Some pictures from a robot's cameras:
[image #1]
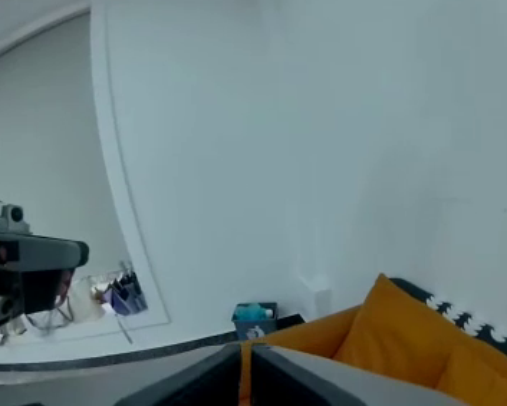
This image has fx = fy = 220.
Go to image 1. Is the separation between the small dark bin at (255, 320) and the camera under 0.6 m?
Nope.
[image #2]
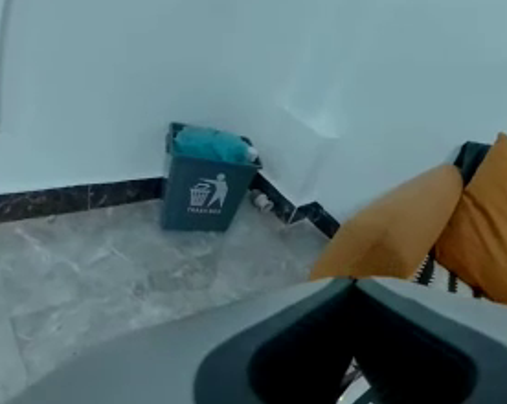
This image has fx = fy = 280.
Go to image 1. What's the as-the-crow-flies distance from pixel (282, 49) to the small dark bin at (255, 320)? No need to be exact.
1.62 m.
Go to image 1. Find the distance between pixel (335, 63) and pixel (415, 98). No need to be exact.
0.42 m.
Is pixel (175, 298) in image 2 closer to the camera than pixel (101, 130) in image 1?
Yep.
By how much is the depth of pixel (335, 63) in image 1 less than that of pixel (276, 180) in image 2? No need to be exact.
0.36 m.
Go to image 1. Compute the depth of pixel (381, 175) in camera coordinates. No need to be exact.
0.72 m.
